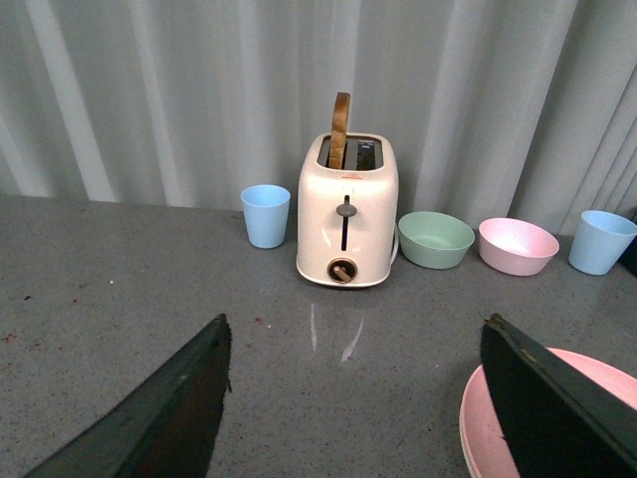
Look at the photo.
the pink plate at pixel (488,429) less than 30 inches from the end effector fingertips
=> Yes.
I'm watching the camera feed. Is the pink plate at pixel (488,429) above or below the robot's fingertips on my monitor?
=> Below.
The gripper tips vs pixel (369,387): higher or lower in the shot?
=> Higher.
